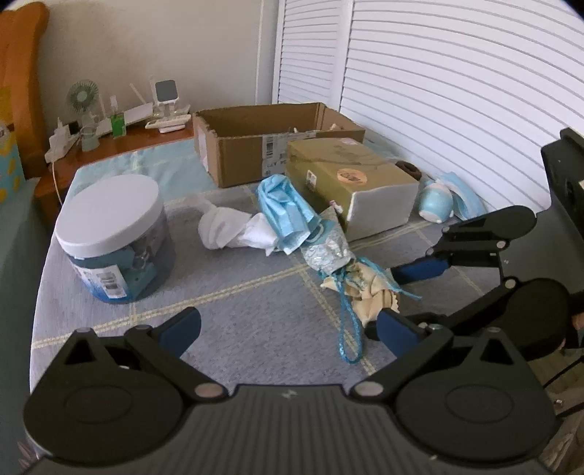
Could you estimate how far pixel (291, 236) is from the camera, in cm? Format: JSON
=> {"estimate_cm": 22.4}
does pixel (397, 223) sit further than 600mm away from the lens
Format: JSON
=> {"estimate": false}
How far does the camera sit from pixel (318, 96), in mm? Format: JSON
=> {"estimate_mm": 720}
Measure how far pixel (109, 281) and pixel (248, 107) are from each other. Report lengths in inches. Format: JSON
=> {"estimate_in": 13.7}
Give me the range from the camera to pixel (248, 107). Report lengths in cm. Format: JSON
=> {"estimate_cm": 40.2}
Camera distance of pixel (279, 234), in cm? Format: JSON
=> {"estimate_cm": 22.4}
